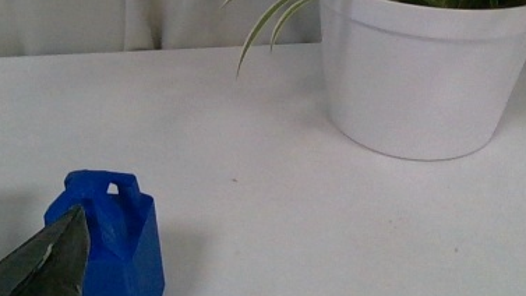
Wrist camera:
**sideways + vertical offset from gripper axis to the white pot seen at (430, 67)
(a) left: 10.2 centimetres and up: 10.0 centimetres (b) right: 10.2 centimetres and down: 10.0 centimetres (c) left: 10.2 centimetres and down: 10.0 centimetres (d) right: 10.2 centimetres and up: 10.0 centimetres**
(b) right: 10.2 centimetres and down: 10.0 centimetres

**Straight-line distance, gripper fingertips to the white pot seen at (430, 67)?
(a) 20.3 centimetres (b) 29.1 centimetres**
(b) 29.1 centimetres

